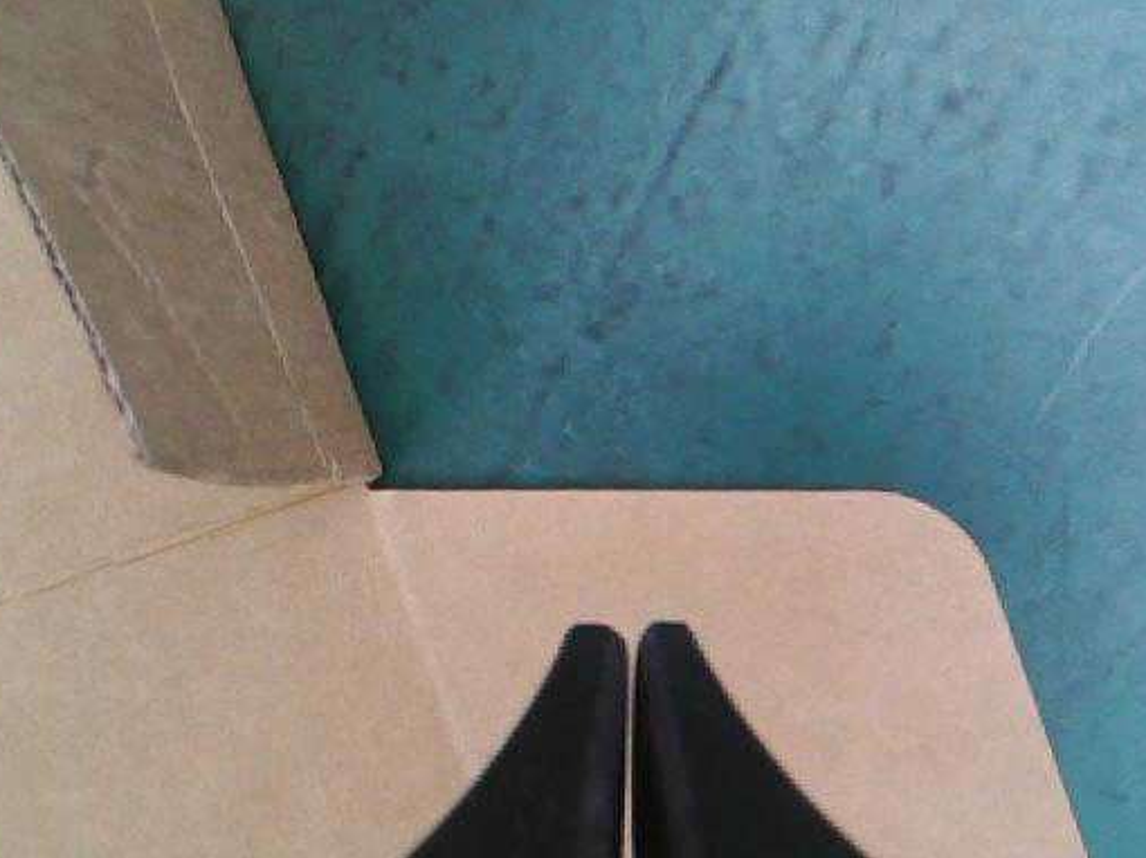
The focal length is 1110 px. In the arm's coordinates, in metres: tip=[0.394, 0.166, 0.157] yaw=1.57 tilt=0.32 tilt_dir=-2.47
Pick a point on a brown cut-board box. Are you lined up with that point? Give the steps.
Brown cut-board box: pixel (192, 701)
Spot straight below the gripper: (705, 552)
Gap right in the image ≈ -0.100 m
Gap up in the image ≈ -0.037 m
Image right, in the arm's axes = (cos(yaw), sin(yaw)) = (cos(1.57), sin(1.57)) = (0.001, 1.000)
Image up, in the arm's axes = (-sin(yaw), cos(yaw)) = (-1.000, 0.001)
Move = gap right * image right + gap up * image up = -0.100 * (0.001, 1.000) + (-0.037) * (-1.000, 0.001) = (0.037, -0.100) m
Goal = tip + move = (0.394, 0.166) + (0.037, -0.100) = (0.431, 0.066) m
Length of the move = sqrt(0.037^2 + (-0.100)^2) = 0.107 m
Lined up (within 0.02 m)? 0.107 >= 0.02, so no
